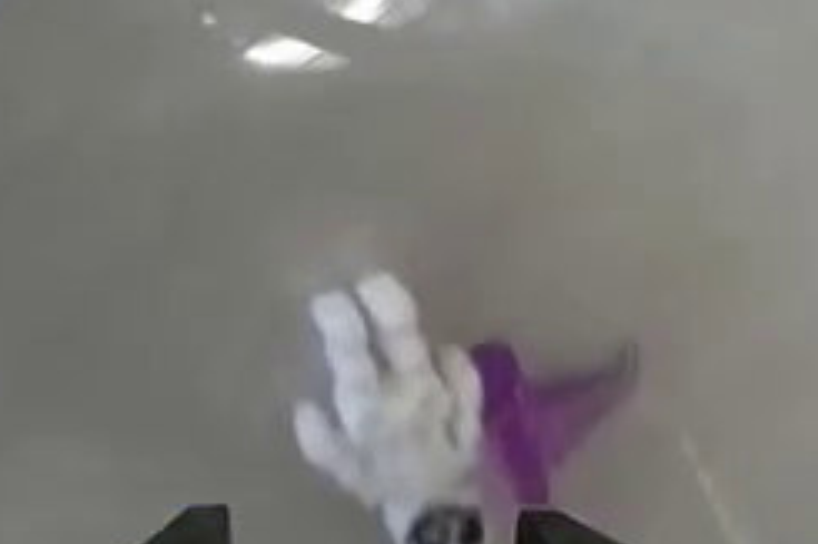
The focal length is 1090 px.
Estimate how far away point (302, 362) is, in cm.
12.1
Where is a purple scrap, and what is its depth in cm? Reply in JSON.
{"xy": [542, 412], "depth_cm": 12.9}
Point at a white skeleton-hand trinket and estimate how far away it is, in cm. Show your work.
Position in the image: (395, 425)
Opposite edges: (313, 326), (482, 511)
Size in the image = √((482 − 313)² + (511 − 326)²) = 251 px
Real size ≈ 2.8 cm
Depth = focal length × real size ÷ size in the image = 1090 × 2.8 ÷ 251 = 12.2 cm
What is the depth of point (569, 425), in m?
0.131
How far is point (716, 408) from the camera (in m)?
0.135
